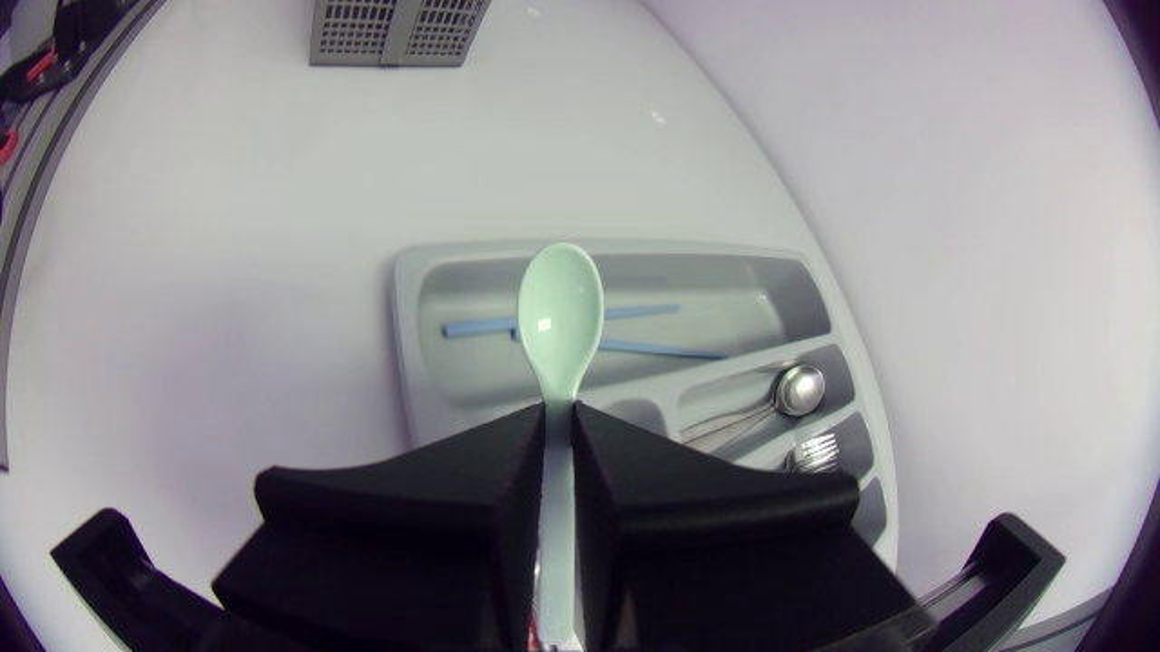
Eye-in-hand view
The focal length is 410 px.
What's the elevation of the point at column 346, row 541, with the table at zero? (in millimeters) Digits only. 148
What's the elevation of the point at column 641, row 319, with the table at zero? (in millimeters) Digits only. 0
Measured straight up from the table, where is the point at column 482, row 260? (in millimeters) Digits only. 35
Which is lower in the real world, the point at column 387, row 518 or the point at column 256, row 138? point at column 256, row 138
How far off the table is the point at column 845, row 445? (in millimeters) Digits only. 33
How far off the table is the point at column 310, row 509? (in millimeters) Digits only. 149
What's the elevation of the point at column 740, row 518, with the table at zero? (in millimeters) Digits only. 171
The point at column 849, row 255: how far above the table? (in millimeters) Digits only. 33
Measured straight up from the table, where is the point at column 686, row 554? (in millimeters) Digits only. 166
